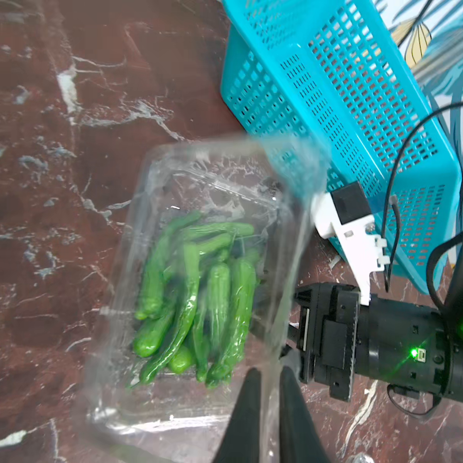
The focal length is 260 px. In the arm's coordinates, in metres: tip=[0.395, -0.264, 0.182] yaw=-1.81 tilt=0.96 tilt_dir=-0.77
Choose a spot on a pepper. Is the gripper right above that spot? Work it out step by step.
Pepper: at (191, 257)
Where the gripper would land: (171, 348)
Gap right in the image ≈ 0.007 m
Gap up in the image ≈ 0.064 m
Image right, in the arm's axes = (cos(yaw), sin(yaw)) = (cos(-1.81), sin(-1.81)) = (-0.237, -0.972)
Image up, in the arm's axes = (-sin(yaw), cos(yaw)) = (0.972, -0.237)
Move = gap right × image right + gap up × image up = 0.007 × (-0.237, -0.972) + 0.064 × (0.972, -0.237) = (0.061, -0.022) m
Goal = tip + move = (0.395, -0.264) + (0.061, -0.022) = (0.456, -0.286) m
Length of the move = √(0.061² + (-0.022)²) = 0.065 m
Lined up (within 0.02 m)? 0.065 ≥ 0.02, so no
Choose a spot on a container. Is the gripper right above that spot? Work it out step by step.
Container: at (166, 415)
Where the gripper would land: (171, 348)
Gap right in the image ≈ 0.011 m
Gap up in the image ≈ -0.051 m
Image right, in the arm's axes = (cos(yaw), sin(yaw)) = (cos(-1.81), sin(-1.81)) = (-0.237, -0.972)
Image up, in the arm's axes = (-sin(yaw), cos(yaw)) = (0.972, -0.237)
Move = gap right × image right + gap up × image up = 0.011 × (-0.237, -0.972) + (-0.051) × (0.972, -0.237) = (-0.052, 0.001) m
Goal = tip + move = (0.395, -0.264) + (-0.052, 0.001) = (0.343, -0.263) m
Length of the move = √((-0.052)² + 0.001²) = 0.052 m
Lined up (within 0.02 m)? 0.052 ≥ 0.02, so no
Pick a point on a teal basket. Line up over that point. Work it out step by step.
Teal basket: at (317, 74)
Where the gripper would land: (171, 348)
Gap right in the image ≈ 0.195 m
Gap up in the image ≈ 0.374 m
Image right, in the arm's axes = (cos(yaw), sin(yaw)) = (cos(-1.81), sin(-1.81)) = (-0.237, -0.972)
Image up, in the arm's axes = (-sin(yaw), cos(yaw)) = (0.972, -0.237)
Move = gap right × image right + gap up × image up = 0.195 × (-0.237, -0.972) + 0.374 × (0.972, -0.237) = (0.317, -0.278) m
Goal = tip + move = (0.395, -0.264) + (0.317, -0.278) = (0.712, -0.542) m
Length of the move = √(0.317² + (-0.278)²) = 0.422 m
Lined up to begin with (within 0.02 m)? 0.422 ≥ 0.02, so no
